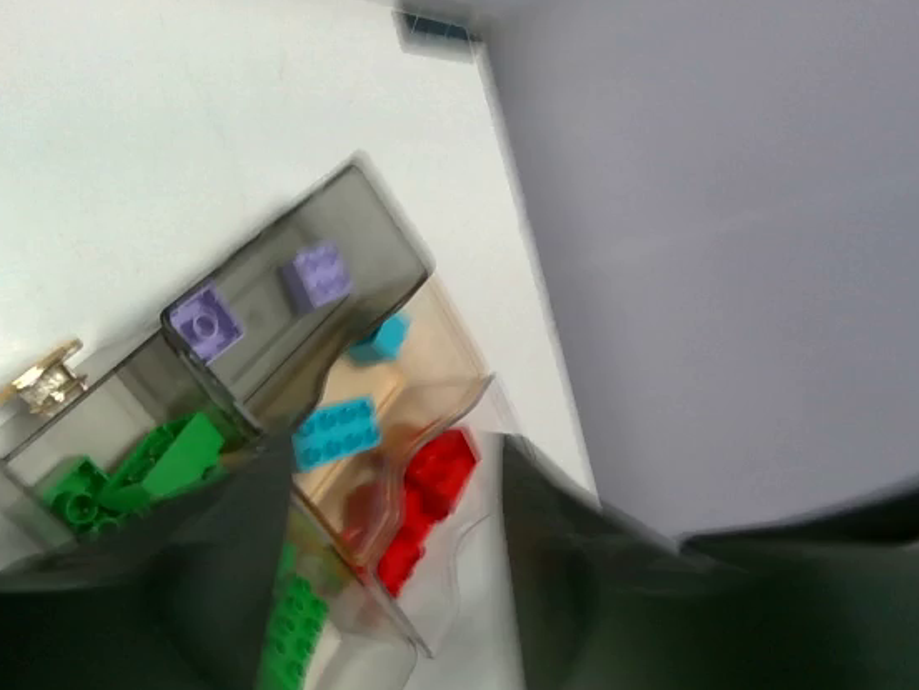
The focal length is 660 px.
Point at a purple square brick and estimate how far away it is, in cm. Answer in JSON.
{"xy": [205, 324], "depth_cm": 32.6}
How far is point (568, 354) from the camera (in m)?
0.70
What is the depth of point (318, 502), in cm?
39.0
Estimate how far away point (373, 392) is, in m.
0.44
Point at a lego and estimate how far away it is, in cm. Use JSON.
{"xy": [342, 429], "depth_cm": 38.1}
